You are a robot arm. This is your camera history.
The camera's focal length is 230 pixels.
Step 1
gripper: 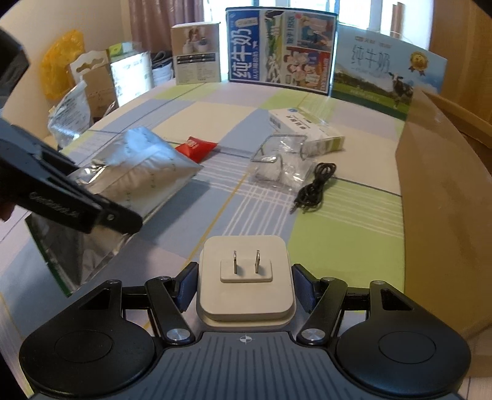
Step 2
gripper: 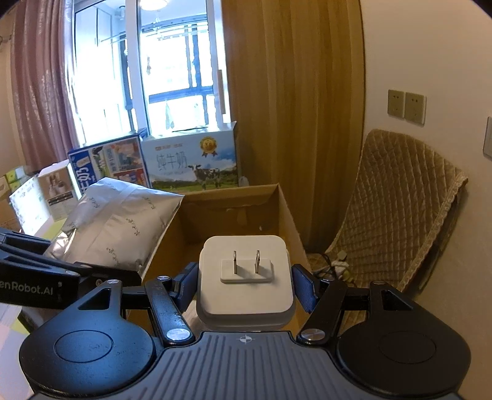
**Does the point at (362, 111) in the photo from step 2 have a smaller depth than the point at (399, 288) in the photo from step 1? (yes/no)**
no

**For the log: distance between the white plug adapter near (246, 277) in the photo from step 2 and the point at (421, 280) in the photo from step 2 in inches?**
26.4 inches

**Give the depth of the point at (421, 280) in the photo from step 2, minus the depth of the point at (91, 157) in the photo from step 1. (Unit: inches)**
7.1 inches

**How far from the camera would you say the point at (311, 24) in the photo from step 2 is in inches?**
21.6 inches

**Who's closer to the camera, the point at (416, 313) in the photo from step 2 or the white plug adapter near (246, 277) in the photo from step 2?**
the point at (416, 313) in the photo from step 2

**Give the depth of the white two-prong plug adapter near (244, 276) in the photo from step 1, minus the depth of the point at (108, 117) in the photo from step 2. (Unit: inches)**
-87.3 inches

